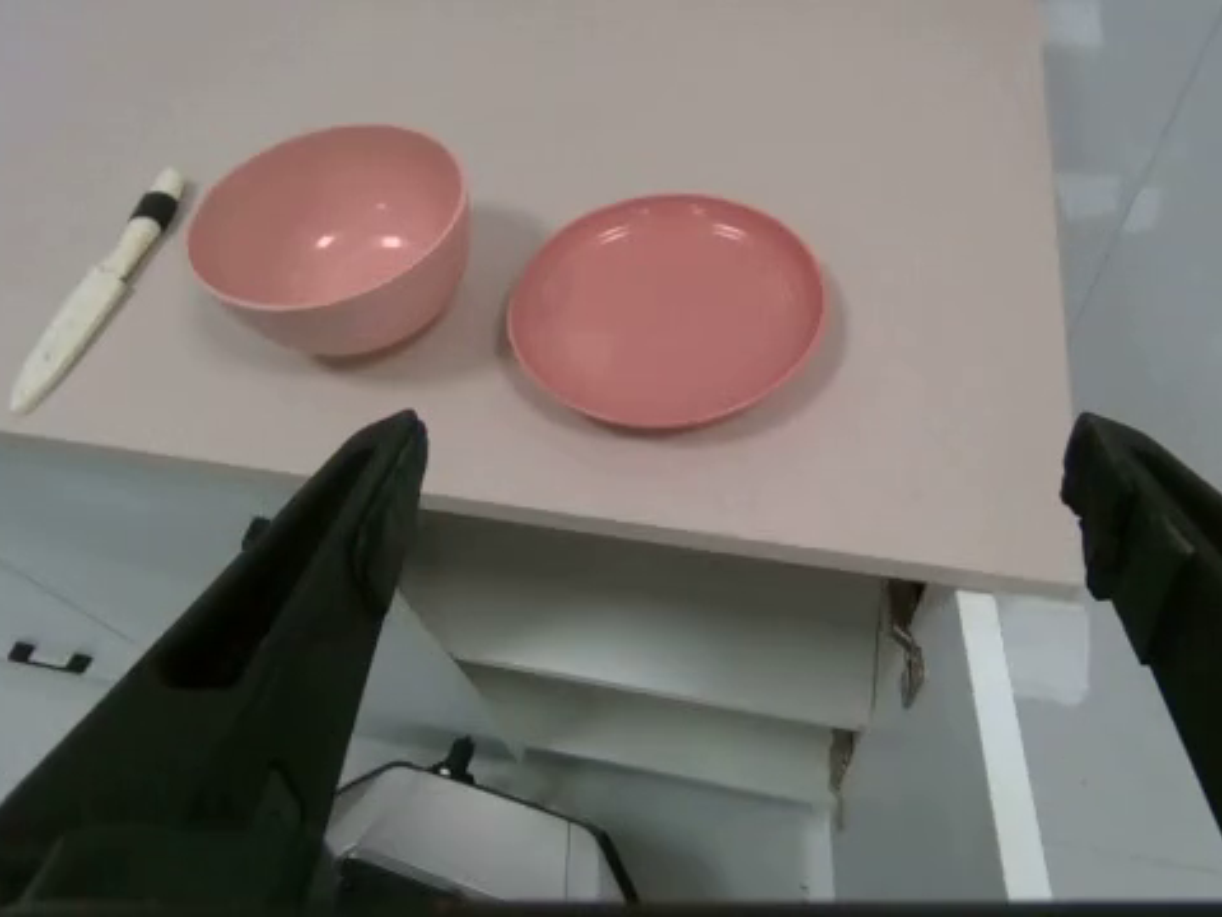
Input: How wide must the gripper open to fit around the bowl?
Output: roughly 15.0 centimetres
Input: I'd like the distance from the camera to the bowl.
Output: roughly 47.6 centimetres
